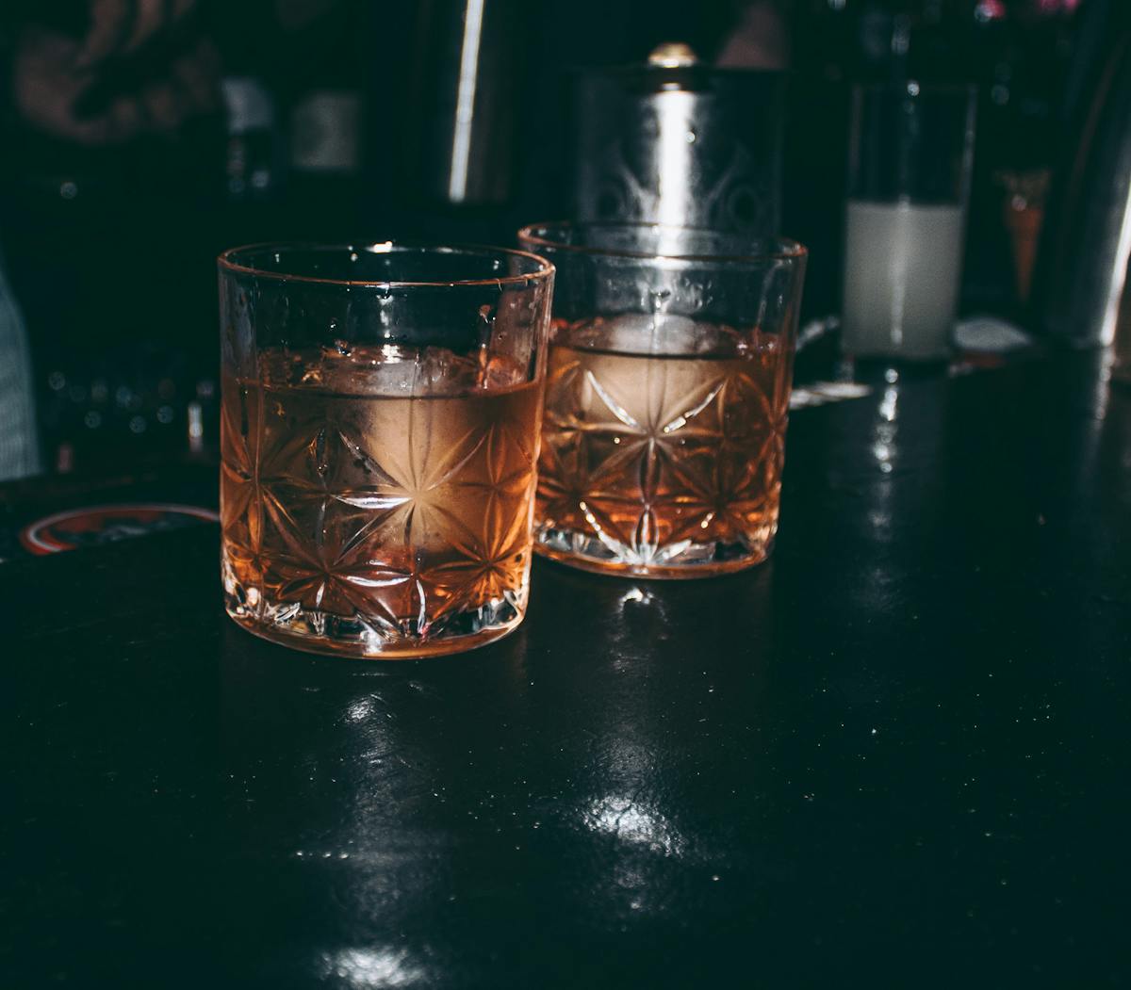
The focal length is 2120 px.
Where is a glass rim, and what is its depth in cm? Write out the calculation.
Location: (384, 248)
Opposite edges: (216, 259), (553, 267)
Apparent size = √((553 - 216)² + (267 - 259)²) = 337 px
Actual size ≈ 8.3 cm
Depth = focal length × actual size / apparent size = 2120 × 8.3 / 337 = 52.2 cm
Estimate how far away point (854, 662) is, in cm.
51.4
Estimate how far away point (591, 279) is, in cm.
56.8
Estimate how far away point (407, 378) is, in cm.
50.5
